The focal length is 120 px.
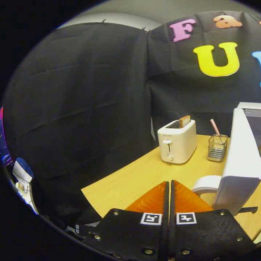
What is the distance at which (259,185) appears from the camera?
139mm

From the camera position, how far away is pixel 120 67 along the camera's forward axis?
0.774 m

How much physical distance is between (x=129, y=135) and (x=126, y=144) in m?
0.075

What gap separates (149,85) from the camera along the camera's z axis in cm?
95.8

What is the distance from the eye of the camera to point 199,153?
471 millimetres

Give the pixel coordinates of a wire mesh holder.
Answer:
(217, 148)

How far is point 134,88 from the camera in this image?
2.848 feet

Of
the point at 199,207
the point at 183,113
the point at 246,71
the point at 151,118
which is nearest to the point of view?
the point at 199,207

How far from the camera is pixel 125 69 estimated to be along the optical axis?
797mm

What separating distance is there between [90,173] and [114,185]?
435mm

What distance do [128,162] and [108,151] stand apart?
204mm

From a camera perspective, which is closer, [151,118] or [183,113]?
[183,113]

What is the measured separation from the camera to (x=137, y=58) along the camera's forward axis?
0.825 metres

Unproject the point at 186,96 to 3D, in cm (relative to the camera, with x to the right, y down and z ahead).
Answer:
(37.6, -28.9, 73.5)

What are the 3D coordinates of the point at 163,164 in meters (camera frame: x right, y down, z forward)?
(0.133, 0.166, 0.465)

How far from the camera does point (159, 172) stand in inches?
16.22

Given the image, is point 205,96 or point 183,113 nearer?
point 205,96

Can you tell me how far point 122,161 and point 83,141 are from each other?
0.355 metres

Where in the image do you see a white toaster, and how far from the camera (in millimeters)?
(177, 141), 407 millimeters
